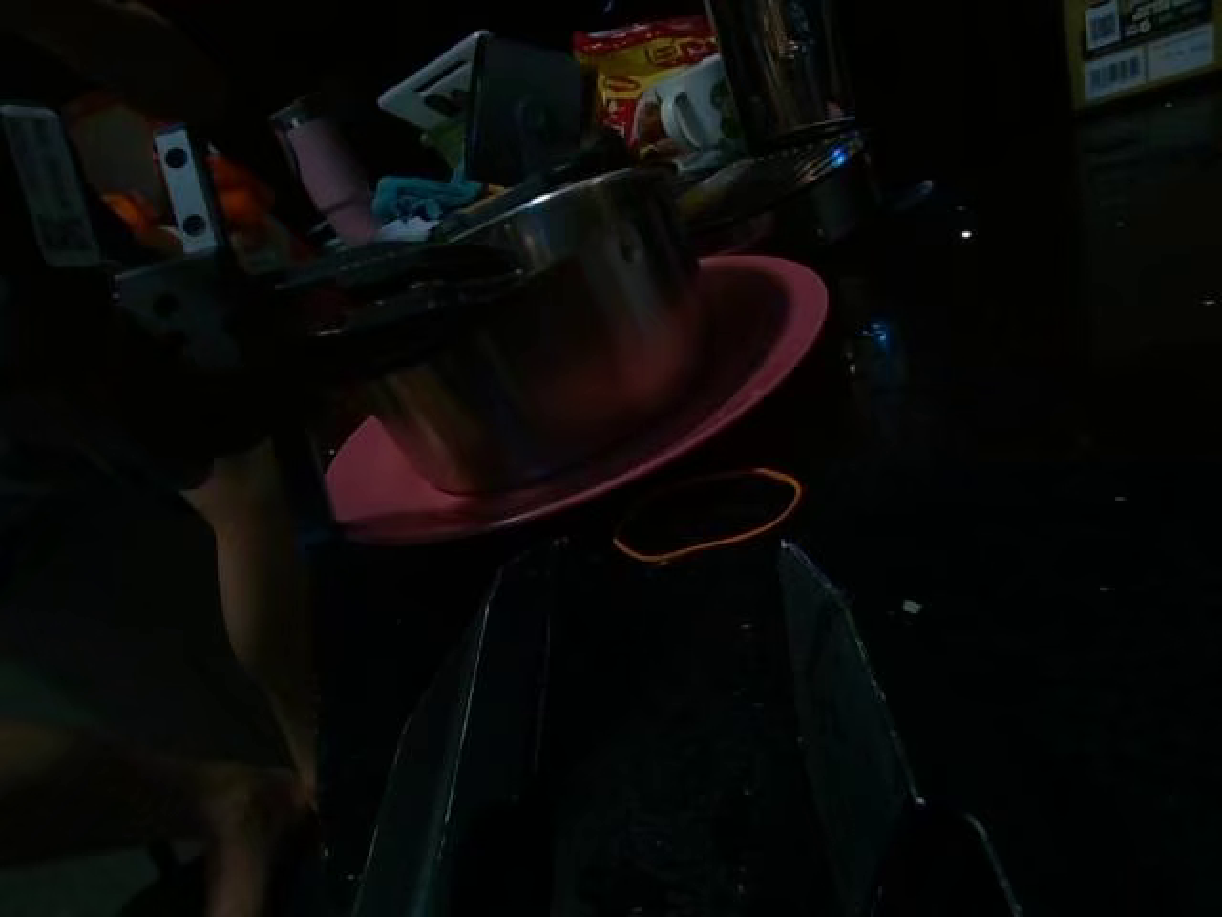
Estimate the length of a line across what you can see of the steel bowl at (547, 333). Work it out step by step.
Actual size ≈ 12.7 cm
Endpoints: (381, 417), (695, 260)
Size in pixels = sqrt((695 - 381)^2 + (417 - 260)^2) = 351 px
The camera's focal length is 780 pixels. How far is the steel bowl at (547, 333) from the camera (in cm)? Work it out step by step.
Depth = focal length * actual size / size in pixels = 780 * 12.7 / 351 = 28.2 cm
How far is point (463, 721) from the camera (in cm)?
7.1
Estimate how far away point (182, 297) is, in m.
0.217
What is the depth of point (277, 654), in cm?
71.5
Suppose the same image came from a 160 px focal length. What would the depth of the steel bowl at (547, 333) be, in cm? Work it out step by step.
Depth = focal length * actual size / size in pixels = 160 * 12.7 / 351 = 5.8 cm
